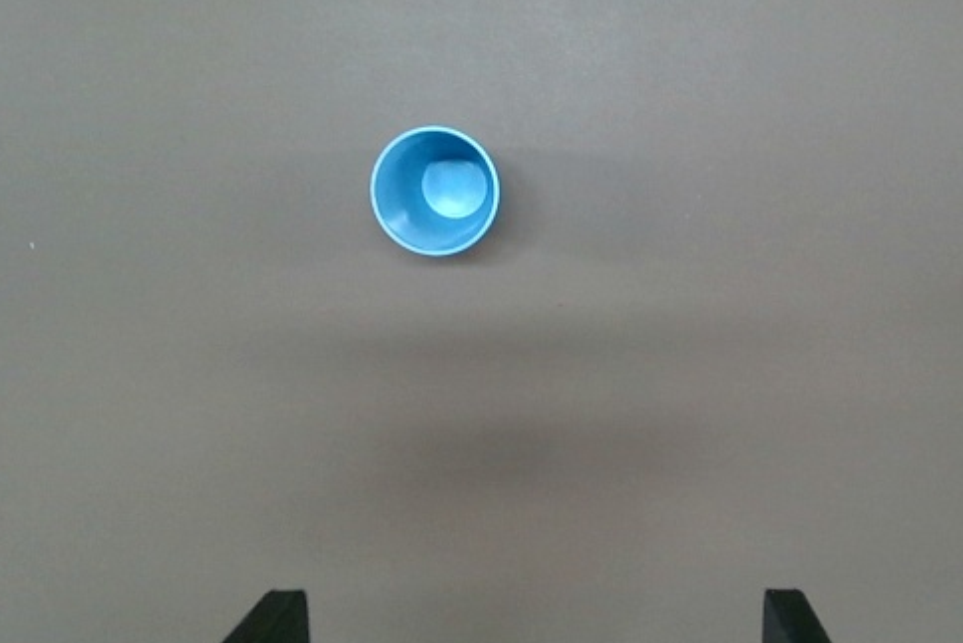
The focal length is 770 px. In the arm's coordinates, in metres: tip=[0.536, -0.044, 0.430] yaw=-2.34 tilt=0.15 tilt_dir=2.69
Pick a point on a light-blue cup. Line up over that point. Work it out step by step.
Light-blue cup: pixel (432, 186)
Where the gripper would land: (546, 268)
Offset right in the image: about -0.081 m
Offset up in the image: about 0.064 m
Image right, in the arm's axes = (cos(yaw), sin(yaw)) = (cos(-2.34), sin(-2.34)) = (-0.696, -0.718)
Image up, in the arm's axes = (-sin(yaw), cos(yaw)) = (0.718, -0.696)
Move = offset right * image right + offset up * image up = -0.081 * (-0.696, -0.718) + 0.064 * (0.718, -0.696) = (0.102, 0.014) m
New position = tip + move = (0.536, -0.044) + (0.102, 0.014) = (0.638, -0.030) m
Distance to move = sqrt(0.102^2 + 0.014^2) = 0.103 m
Lined up to begin with (within 0.02 m)? 0.103 >= 0.02, so no
